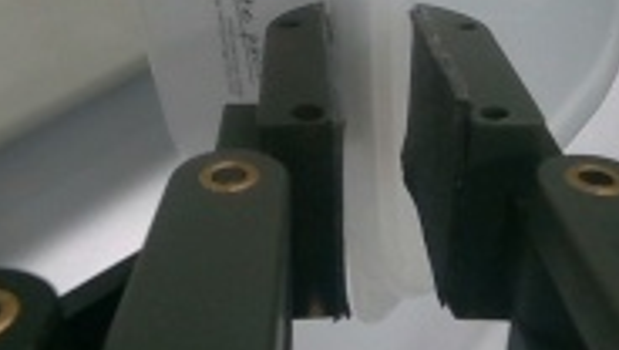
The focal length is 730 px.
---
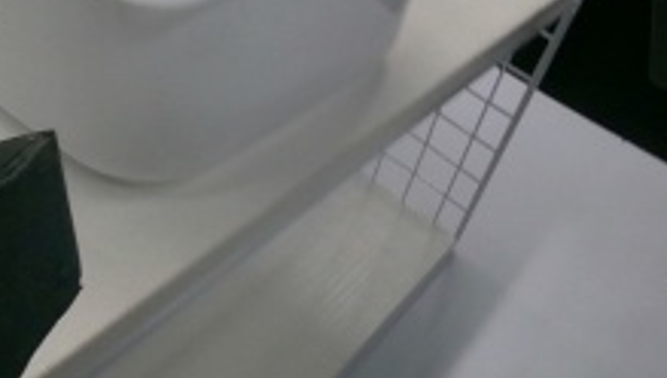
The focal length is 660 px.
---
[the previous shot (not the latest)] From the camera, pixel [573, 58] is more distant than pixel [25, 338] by 14 centimeters.
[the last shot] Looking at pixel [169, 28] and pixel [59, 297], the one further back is pixel [169, 28].
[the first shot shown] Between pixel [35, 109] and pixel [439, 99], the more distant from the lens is pixel [35, 109].
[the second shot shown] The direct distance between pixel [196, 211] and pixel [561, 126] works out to 48 centimeters.
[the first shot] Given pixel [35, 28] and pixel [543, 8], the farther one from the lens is pixel [35, 28].
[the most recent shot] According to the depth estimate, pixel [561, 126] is 57 centimeters from the camera.
